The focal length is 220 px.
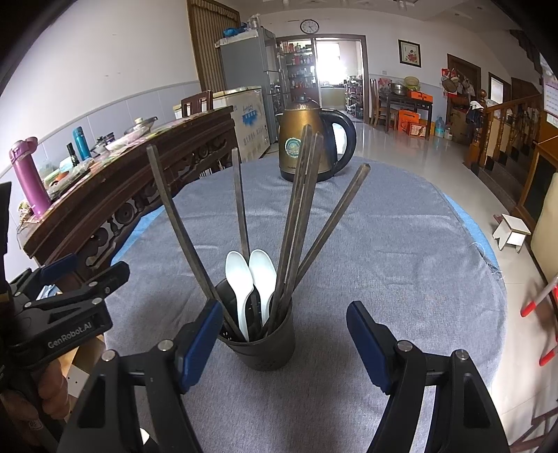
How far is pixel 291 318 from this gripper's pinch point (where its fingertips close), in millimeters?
54

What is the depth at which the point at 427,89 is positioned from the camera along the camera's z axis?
2.685 m

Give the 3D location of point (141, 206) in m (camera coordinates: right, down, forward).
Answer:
(-0.399, -0.110, 0.501)

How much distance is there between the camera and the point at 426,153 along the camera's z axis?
7.663 feet

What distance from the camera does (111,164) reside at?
363 mm

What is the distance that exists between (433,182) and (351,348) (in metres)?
2.203

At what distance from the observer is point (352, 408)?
17.5cm

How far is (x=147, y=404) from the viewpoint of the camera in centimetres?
17.9

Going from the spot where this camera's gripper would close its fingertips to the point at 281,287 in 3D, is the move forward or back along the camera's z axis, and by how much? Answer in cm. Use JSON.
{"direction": "forward", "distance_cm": 4.1}

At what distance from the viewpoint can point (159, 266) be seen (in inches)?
14.62

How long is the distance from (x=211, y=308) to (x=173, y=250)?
1.163ft

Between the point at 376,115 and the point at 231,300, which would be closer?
the point at 231,300

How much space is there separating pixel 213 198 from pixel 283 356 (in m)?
0.451

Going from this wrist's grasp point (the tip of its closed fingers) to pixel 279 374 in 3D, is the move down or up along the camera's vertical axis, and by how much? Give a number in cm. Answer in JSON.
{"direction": "down", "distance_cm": 11.4}

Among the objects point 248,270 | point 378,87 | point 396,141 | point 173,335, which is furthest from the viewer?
point 378,87

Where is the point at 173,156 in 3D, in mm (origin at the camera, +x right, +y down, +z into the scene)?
(-351, -285, 579)

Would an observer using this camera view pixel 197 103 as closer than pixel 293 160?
No

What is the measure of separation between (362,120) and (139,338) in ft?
16.215

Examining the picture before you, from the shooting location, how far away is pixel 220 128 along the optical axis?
2.643ft

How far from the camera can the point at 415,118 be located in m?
2.881

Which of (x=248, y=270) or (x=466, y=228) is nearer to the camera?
(x=248, y=270)

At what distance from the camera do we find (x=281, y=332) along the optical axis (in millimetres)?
166

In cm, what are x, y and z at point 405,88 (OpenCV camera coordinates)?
(210.1, -268.3, 246.3)

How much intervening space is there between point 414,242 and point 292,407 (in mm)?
335

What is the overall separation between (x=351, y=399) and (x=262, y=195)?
0.458 metres

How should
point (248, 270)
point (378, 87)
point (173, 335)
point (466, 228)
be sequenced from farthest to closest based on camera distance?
point (378, 87) > point (466, 228) > point (173, 335) > point (248, 270)

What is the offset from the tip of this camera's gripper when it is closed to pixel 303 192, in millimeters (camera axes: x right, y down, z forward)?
(13, -72, 10)
